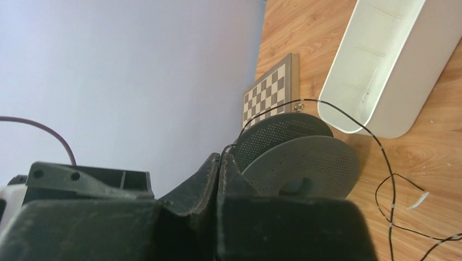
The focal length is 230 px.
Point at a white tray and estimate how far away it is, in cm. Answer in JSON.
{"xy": [363, 84], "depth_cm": 36.8}
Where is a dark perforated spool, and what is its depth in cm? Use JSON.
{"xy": [315, 157], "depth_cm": 31.6}
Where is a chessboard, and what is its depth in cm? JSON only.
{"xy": [274, 89], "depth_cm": 61.7}
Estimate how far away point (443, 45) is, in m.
0.26
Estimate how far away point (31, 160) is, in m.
0.65
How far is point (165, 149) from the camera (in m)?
0.76
